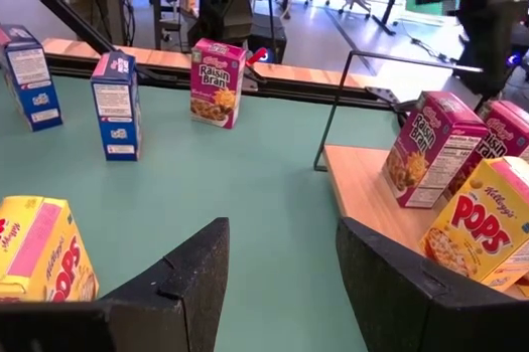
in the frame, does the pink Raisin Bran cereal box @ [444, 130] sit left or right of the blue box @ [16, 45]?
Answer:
right
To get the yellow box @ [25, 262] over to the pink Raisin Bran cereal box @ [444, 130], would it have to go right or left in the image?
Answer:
right
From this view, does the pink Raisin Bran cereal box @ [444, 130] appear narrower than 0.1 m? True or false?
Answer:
true
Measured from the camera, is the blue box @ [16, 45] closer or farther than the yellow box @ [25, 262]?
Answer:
farther
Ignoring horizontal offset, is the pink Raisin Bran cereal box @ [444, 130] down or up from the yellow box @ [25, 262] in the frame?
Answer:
up
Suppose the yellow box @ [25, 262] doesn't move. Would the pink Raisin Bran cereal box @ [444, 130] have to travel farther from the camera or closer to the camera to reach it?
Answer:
closer
